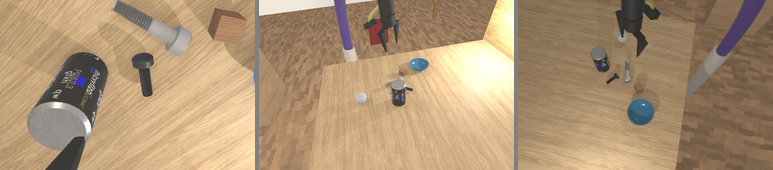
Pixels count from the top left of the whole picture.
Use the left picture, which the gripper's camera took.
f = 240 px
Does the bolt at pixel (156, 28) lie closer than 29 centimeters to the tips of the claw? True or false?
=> True
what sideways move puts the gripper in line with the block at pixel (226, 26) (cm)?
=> For the block at pixel (226, 26): 8.1 centimeters right.
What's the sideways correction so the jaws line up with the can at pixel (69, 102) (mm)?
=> It comes to 95 millimeters left.
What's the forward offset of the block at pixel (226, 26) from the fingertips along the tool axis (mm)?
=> Approx. 190 millimeters.
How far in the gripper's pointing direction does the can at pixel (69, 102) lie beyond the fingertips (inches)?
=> Still 4.5 inches.
